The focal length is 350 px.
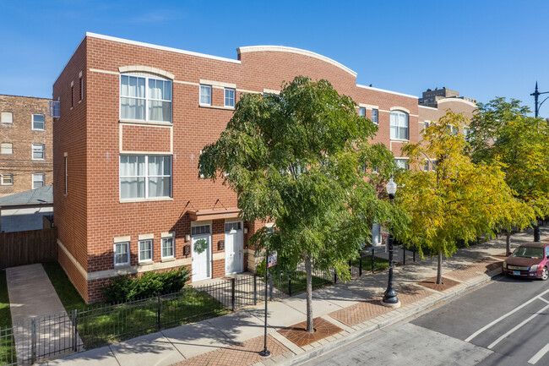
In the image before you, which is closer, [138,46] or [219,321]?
[219,321]

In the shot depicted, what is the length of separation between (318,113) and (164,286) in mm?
9367

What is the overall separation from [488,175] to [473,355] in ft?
27.6

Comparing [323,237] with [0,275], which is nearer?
[323,237]

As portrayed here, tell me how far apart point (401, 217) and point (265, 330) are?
6.05 metres

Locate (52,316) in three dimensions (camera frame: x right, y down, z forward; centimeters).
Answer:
(-773, 466, 1236)

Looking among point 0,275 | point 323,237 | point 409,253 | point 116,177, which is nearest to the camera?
point 323,237

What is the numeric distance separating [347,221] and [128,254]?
9322 mm

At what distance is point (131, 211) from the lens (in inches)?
585

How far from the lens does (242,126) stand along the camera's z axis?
9922mm

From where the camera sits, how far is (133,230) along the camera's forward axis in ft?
48.9

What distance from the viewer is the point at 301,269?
1842cm

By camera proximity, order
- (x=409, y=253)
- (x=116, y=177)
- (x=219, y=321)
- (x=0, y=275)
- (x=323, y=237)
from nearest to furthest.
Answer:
1. (x=323, y=237)
2. (x=219, y=321)
3. (x=116, y=177)
4. (x=0, y=275)
5. (x=409, y=253)

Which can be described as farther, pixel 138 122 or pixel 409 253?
pixel 409 253

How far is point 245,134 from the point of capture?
9461 mm

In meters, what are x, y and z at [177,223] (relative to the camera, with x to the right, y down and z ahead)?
(-4.36, 1.83, 15.98)

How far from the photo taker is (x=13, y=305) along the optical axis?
538 inches

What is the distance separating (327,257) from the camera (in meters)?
11.0

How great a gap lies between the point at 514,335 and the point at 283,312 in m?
7.53

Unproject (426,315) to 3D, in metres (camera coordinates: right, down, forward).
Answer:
(5.65, 4.92, 13.14)

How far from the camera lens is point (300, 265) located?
61.4 feet

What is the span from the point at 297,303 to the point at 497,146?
17.5 meters

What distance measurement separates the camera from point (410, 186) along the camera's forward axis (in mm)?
15539
